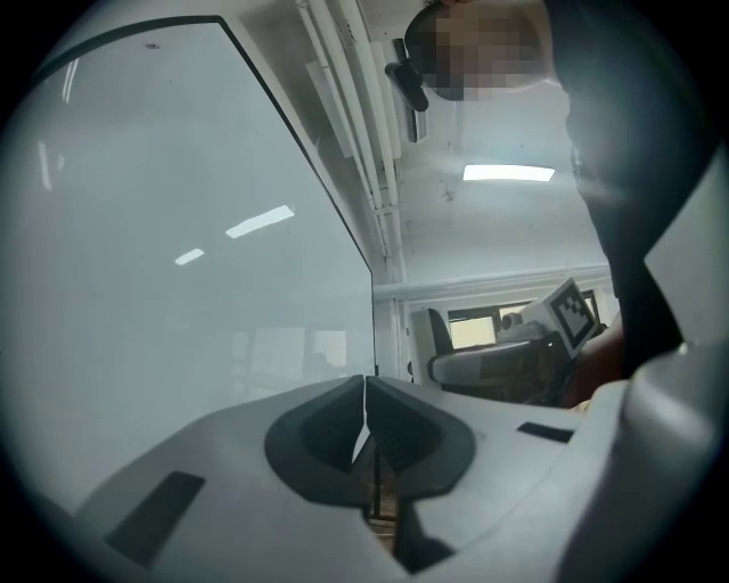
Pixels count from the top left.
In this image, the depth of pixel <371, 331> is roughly 3.3 ft.
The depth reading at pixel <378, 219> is 7.2 ft.
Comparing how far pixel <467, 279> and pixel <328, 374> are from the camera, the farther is pixel <467, 279>.
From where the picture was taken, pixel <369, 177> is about 5.2 ft away.
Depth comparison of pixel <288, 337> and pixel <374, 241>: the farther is pixel <374, 241>.
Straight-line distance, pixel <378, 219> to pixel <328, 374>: 7.0 ft.
